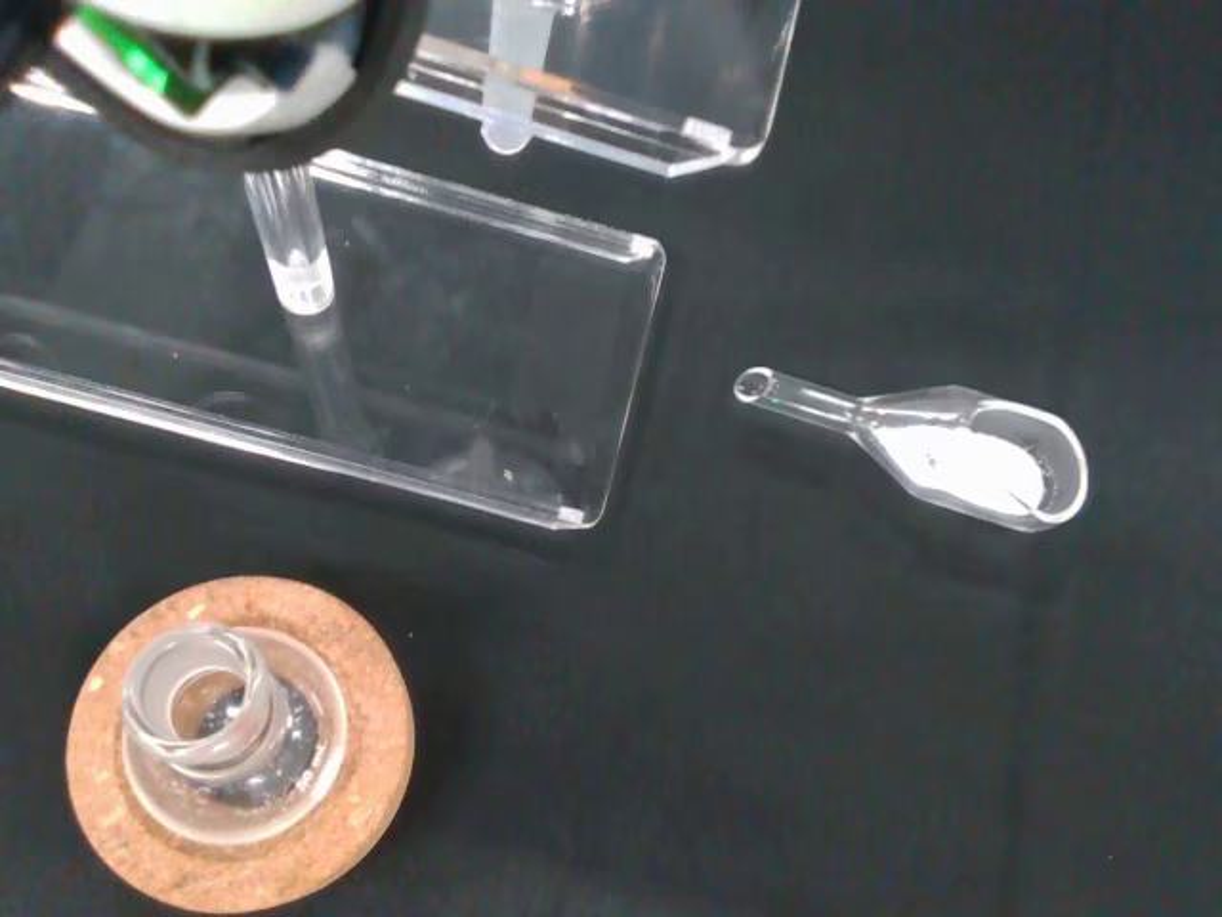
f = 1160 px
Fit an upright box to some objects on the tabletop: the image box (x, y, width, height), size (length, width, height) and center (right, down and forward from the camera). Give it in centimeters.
1. glass weighing funnel: [733, 367, 355, 166], [10.3, 3.1, 2.4], [8.8, -0.5, 34.0] cm

